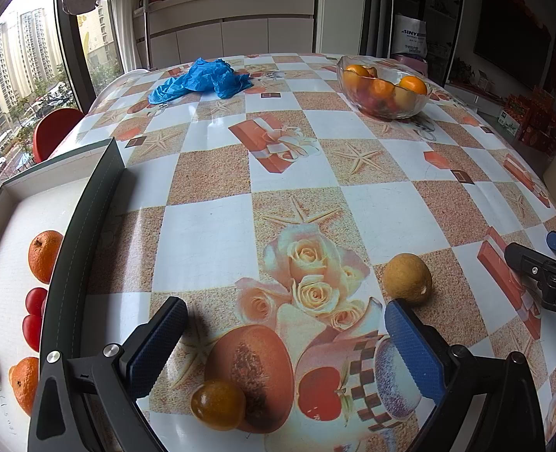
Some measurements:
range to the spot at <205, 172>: 7 in
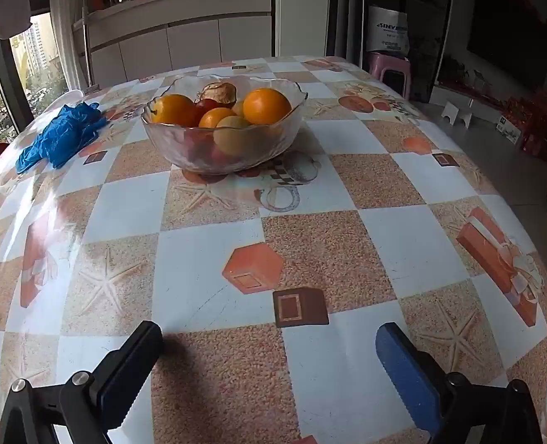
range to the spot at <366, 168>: 8 in
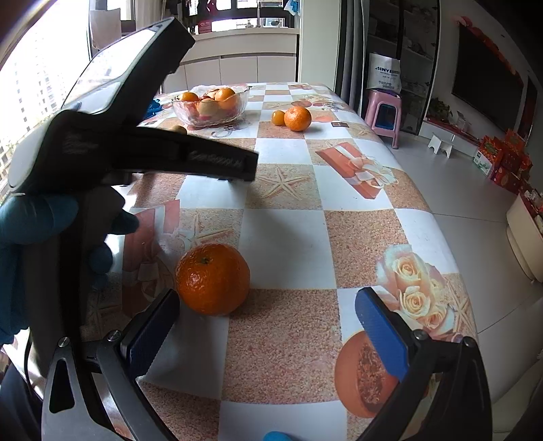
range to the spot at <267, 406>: 3 in
